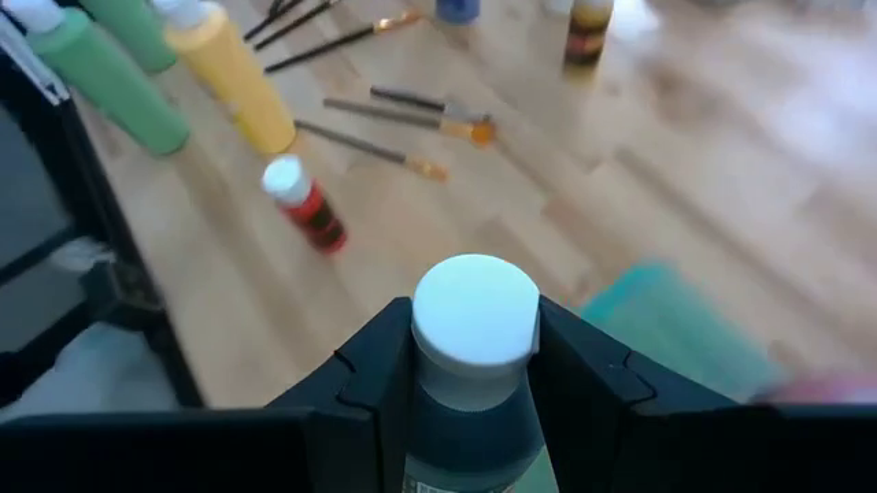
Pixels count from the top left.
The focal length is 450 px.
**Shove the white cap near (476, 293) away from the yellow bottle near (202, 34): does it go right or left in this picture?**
right

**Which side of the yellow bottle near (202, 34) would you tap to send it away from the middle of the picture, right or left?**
right

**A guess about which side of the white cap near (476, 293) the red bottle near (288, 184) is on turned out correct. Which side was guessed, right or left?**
left

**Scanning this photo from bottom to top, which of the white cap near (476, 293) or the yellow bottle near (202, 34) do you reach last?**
the yellow bottle

